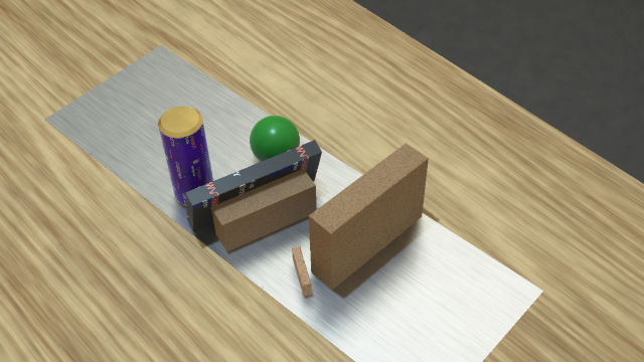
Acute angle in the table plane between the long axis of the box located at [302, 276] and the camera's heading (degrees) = 13
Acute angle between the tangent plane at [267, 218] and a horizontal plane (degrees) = 90
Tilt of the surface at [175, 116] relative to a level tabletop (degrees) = 0
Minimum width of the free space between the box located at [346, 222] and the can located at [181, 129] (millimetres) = 174
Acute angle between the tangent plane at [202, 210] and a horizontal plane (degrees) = 73
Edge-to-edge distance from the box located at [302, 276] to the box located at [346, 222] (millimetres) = 7
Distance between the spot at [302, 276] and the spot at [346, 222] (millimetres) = 99
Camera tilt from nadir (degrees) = 41
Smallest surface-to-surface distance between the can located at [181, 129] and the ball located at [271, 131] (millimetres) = 60
